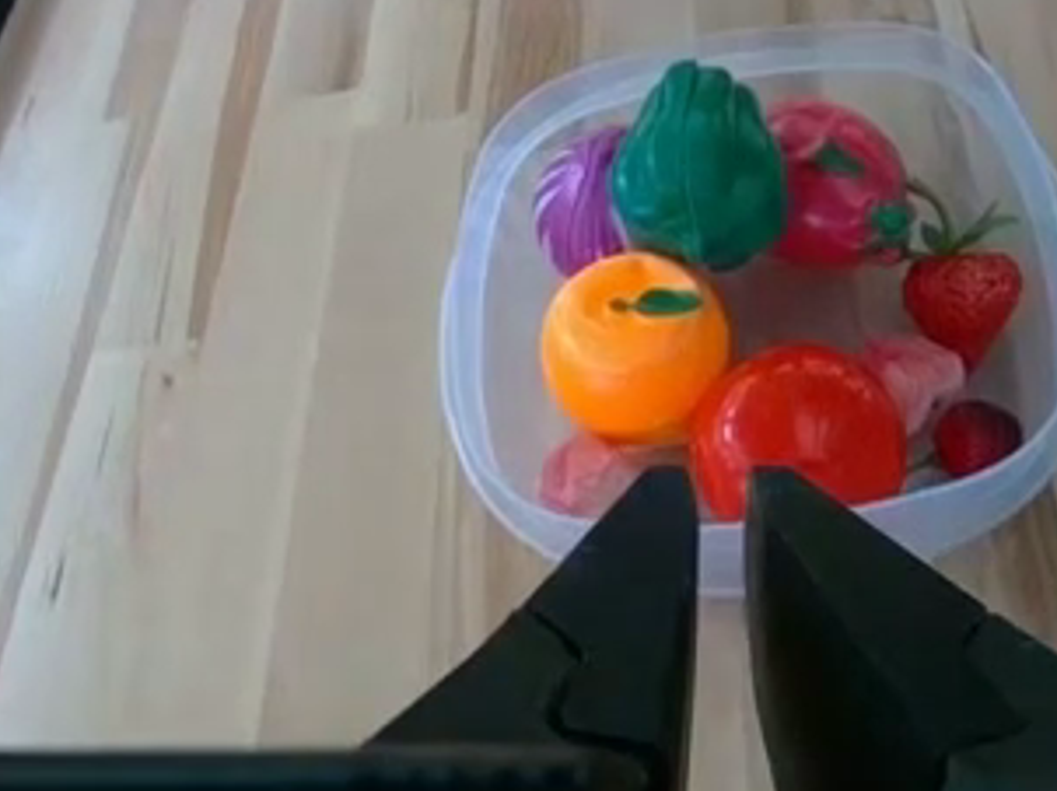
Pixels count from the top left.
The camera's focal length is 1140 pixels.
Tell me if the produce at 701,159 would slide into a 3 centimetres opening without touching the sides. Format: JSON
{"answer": false}
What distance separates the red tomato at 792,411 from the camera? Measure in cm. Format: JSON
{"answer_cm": 27.6}
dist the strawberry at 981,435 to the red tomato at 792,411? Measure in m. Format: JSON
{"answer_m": 0.054}
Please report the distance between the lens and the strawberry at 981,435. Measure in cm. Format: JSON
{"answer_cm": 29.2}
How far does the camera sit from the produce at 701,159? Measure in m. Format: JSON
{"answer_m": 0.291}
